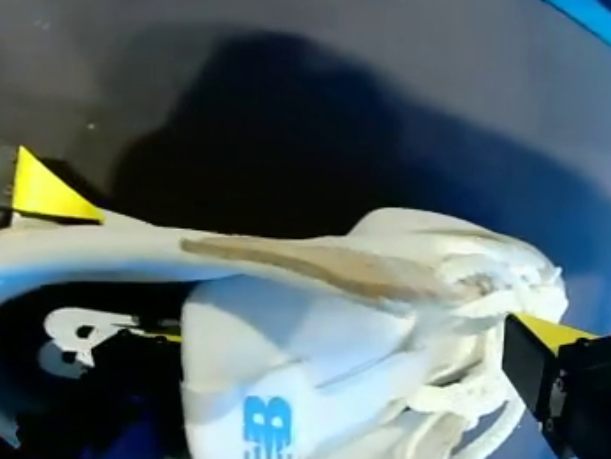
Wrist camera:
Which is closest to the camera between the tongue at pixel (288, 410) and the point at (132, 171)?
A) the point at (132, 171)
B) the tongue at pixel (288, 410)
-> B)
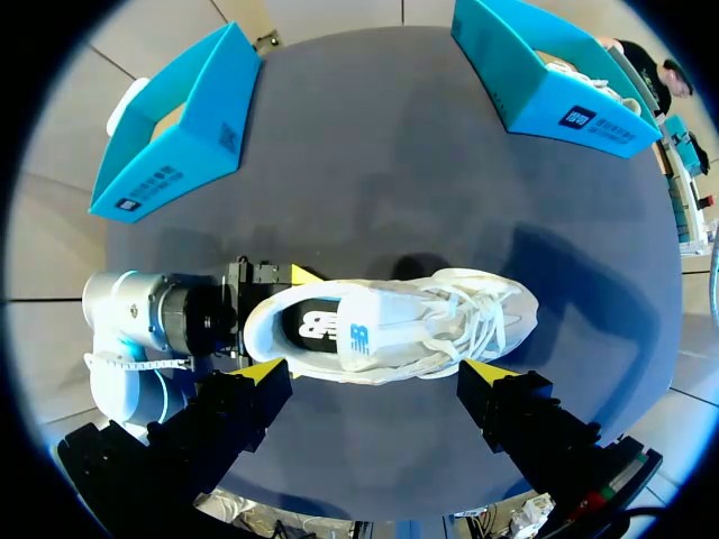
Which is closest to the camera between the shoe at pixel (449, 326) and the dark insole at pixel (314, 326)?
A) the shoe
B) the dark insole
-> A)
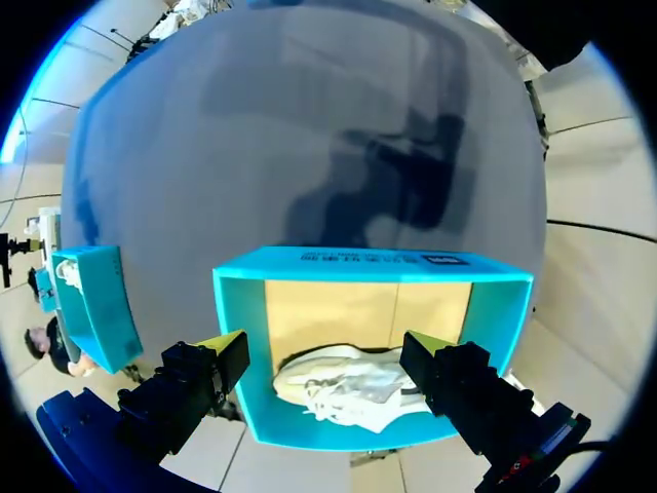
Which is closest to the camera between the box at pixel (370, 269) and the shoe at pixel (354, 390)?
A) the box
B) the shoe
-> A)
